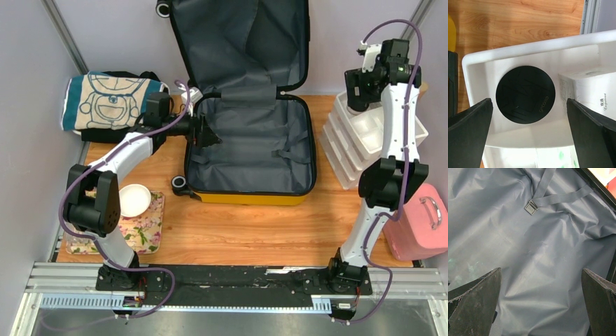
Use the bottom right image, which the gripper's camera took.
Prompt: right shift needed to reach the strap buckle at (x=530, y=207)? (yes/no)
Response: no

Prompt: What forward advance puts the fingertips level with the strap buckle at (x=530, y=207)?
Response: approx. 9.7 inches

